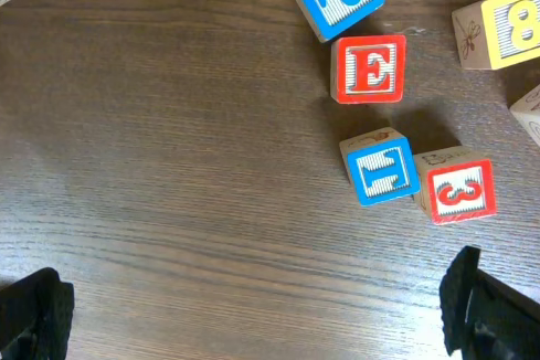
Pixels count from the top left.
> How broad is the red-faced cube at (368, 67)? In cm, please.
3.3
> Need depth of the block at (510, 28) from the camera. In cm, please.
15.4
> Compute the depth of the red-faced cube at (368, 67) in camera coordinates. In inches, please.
6.5
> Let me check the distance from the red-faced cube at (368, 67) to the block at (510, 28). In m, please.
0.061
